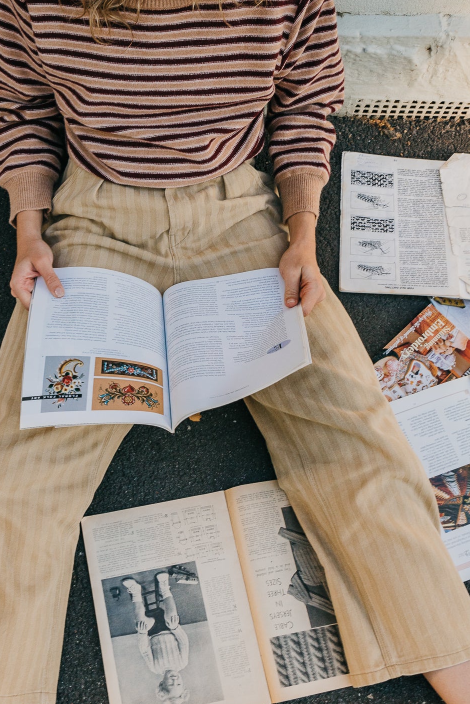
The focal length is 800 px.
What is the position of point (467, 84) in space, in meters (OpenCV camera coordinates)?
(0.58, -0.68, 2.03)

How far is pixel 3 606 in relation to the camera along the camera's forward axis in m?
1.42

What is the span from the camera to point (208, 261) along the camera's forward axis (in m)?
1.61

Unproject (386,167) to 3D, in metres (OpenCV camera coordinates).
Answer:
(0.39, -0.48, 2.08)

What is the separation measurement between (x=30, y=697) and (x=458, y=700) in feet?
2.53

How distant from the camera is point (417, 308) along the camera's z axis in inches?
78.3

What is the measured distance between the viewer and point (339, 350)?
1.61 metres

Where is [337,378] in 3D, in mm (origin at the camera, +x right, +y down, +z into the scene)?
(192, 44, 1587)

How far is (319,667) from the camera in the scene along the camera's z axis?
1.71 meters

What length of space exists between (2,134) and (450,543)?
1281mm

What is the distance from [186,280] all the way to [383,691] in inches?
35.5

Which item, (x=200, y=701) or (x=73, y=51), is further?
(x=200, y=701)

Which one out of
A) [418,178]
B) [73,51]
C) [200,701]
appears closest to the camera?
[73,51]

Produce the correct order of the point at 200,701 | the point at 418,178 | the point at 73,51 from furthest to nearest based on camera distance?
1. the point at 418,178
2. the point at 200,701
3. the point at 73,51

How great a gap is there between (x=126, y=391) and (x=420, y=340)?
2.60 feet

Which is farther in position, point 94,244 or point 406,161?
point 406,161

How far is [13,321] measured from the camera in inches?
62.9

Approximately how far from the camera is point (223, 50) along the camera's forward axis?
143 cm

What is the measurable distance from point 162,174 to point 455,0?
2.79ft

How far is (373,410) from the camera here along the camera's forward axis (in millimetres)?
1585

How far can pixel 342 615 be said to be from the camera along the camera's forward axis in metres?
1.61

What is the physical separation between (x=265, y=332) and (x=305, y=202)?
0.99 ft

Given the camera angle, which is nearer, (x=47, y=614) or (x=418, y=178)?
(x=47, y=614)
